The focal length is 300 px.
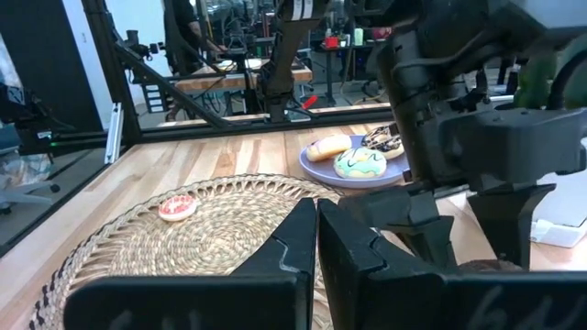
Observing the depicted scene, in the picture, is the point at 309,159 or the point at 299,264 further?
the point at 309,159

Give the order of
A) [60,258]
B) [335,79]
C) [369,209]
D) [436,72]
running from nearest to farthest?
[369,209], [436,72], [60,258], [335,79]

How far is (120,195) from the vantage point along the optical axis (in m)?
0.497

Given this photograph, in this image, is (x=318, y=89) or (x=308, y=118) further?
(x=318, y=89)

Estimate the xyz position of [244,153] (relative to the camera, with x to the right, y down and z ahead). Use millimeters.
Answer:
(-103, -26, 631)

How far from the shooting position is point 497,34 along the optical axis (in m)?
0.159

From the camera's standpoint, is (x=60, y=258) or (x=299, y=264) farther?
(x=60, y=258)

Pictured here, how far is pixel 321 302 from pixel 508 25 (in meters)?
0.247

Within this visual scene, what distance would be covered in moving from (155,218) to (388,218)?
34.2cm

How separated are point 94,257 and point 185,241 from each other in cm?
10.7

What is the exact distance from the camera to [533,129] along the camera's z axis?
0.152 m

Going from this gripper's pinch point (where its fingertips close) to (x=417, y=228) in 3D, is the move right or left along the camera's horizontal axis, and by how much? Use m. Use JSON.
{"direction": "right", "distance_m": 0.072}

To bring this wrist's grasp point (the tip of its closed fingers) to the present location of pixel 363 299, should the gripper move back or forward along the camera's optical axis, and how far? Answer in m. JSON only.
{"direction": "back", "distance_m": 0.048}

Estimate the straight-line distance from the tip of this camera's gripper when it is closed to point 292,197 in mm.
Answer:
336

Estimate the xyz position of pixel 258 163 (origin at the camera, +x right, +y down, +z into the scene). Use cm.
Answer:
(-6.8, -0.4, 57.9)

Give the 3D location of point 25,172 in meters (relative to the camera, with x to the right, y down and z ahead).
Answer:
(-2.137, 0.055, 2.354)

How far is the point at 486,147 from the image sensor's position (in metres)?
0.174

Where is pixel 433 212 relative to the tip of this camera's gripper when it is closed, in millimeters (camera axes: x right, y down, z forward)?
(84, 13, 91)

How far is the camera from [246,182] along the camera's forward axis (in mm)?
497

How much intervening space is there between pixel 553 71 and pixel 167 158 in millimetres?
638

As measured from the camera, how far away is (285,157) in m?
0.598

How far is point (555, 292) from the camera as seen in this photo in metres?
0.035

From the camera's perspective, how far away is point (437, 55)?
0.197 meters

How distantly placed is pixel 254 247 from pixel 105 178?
394 millimetres

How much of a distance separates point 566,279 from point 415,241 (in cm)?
19.0

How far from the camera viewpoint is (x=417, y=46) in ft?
0.681

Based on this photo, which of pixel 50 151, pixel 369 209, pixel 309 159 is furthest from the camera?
pixel 50 151
